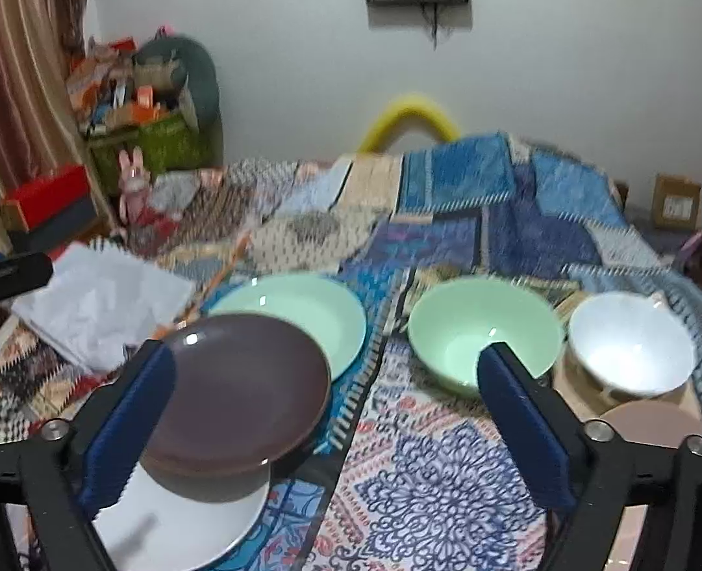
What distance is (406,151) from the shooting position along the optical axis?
162.8 cm

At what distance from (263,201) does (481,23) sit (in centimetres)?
107.8

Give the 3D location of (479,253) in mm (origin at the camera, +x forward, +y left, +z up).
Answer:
(603, -201, 47)

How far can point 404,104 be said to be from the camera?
4.940 ft

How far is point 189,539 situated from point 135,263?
2.193 ft

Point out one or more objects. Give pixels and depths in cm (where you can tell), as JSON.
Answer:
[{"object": "white bowl", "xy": [631, 342], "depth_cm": 35.6}, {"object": "pink dish", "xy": [659, 425]}, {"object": "green bowl", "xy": [484, 330], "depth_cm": 40.3}]

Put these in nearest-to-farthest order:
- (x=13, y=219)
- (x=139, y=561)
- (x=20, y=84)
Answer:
(x=139, y=561)
(x=13, y=219)
(x=20, y=84)

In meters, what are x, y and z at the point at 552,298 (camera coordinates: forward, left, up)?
(0.416, -0.228, -0.019)

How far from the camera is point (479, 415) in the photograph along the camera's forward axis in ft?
1.057

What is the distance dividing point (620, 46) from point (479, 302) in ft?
4.901

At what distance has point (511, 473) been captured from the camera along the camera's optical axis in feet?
0.871

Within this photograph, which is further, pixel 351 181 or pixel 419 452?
pixel 351 181

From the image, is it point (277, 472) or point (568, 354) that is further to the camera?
point (568, 354)

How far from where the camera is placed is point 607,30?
1085 millimetres

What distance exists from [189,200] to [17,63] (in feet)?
3.908

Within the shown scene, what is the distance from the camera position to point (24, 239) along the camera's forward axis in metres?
0.835

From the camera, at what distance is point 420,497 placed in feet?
0.879

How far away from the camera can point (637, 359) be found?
34.3 centimetres
